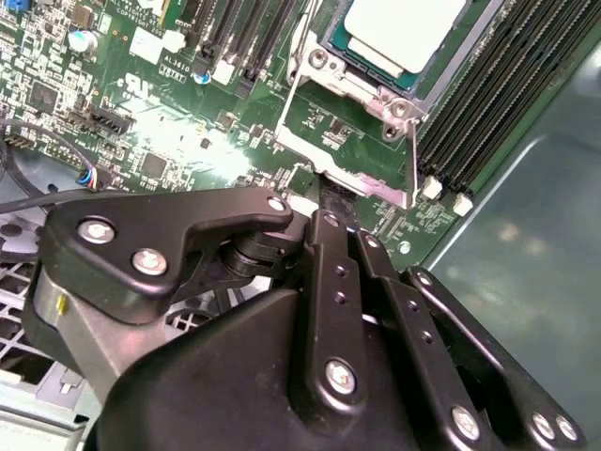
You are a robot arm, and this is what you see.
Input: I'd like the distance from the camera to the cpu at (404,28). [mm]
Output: 163 mm
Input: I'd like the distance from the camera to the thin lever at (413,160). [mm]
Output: 187 mm
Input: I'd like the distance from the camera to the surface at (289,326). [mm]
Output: 78 mm
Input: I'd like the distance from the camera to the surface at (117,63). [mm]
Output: 173 mm
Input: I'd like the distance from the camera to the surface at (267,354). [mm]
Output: 69 mm
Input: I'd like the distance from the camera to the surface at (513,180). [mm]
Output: 192 mm
